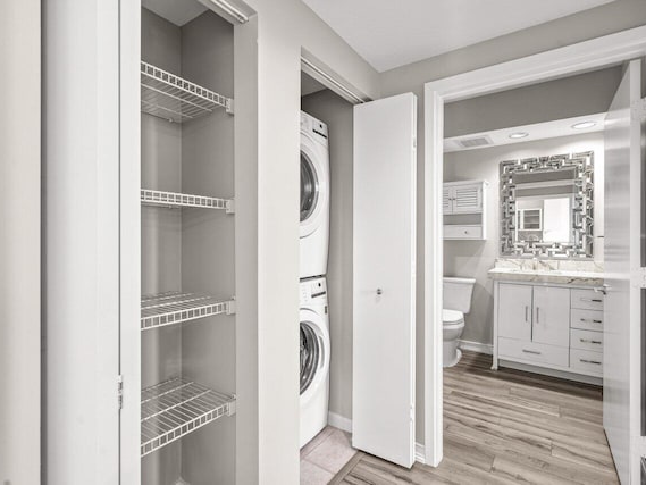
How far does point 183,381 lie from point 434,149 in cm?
176

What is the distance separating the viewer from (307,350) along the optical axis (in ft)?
7.50

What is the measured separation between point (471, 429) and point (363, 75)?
232 centimetres

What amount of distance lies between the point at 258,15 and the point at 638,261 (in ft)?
6.25

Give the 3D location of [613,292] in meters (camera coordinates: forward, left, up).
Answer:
(1.98, -1.60, -0.27)

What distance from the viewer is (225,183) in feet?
5.18

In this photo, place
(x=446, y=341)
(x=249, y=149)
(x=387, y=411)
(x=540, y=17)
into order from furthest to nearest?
(x=446, y=341), (x=387, y=411), (x=540, y=17), (x=249, y=149)

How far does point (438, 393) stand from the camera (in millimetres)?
2081

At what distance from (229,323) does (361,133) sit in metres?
1.32

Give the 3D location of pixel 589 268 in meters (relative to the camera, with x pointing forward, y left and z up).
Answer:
(3.43, -2.54, -0.25)

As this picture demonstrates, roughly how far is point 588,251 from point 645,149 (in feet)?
7.03

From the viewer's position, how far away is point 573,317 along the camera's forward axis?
10.3ft

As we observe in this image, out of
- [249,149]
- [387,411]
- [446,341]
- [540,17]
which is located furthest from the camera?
[446,341]

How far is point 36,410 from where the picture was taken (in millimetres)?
712

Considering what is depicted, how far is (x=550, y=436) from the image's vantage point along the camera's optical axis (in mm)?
2278

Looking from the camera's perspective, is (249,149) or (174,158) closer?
(249,149)

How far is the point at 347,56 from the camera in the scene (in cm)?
196

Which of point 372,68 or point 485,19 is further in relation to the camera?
point 372,68

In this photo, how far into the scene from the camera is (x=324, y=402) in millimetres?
2399

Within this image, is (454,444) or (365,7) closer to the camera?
(365,7)

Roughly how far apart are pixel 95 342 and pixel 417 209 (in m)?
1.75

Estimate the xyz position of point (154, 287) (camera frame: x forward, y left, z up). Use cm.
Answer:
(168, 76, -21)

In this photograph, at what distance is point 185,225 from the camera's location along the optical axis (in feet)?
5.73
